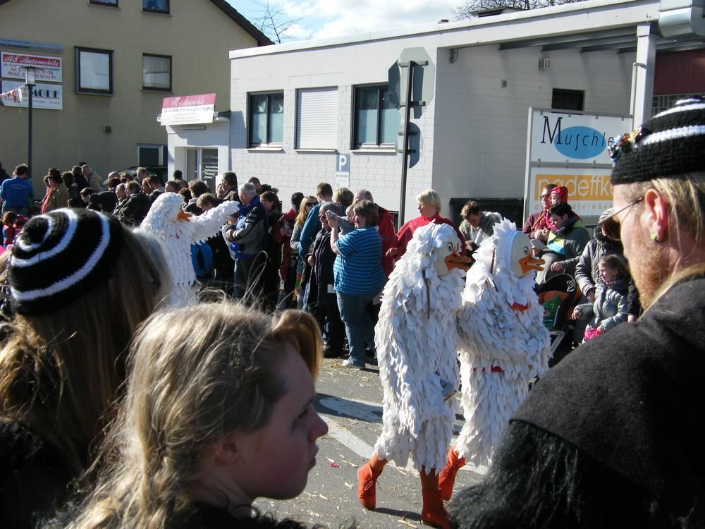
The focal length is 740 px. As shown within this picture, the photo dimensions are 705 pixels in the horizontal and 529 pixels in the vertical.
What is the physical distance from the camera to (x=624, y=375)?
133cm

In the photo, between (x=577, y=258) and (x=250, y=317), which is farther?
(x=577, y=258)

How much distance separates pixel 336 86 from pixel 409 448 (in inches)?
490

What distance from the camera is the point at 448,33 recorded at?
13398 millimetres

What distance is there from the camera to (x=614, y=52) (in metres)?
15.4

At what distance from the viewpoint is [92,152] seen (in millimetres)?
28344

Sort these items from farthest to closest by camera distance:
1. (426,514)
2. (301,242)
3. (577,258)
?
1. (301,242)
2. (577,258)
3. (426,514)

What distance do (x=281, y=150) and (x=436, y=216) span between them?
30.6 ft

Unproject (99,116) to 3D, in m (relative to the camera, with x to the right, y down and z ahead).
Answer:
(-9.66, -5.65, 28.38)

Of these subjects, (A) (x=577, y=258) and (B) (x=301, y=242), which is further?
(B) (x=301, y=242)

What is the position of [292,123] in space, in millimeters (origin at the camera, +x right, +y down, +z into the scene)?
(-1373, -3259, 17109)

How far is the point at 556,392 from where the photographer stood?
4.52ft

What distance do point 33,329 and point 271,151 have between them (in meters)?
16.2

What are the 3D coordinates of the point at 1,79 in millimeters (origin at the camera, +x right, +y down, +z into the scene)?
(-12639, -6655, 26688)

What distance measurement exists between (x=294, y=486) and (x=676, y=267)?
0.88 m

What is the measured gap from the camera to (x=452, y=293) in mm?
4621

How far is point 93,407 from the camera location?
6.00 feet

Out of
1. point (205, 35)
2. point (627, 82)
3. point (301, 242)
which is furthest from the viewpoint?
point (205, 35)

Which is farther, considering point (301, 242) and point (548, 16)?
point (548, 16)

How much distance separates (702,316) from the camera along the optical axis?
1.33 metres

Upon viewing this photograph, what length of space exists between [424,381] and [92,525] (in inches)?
130

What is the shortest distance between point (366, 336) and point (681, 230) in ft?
23.7

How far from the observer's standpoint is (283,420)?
1465 millimetres
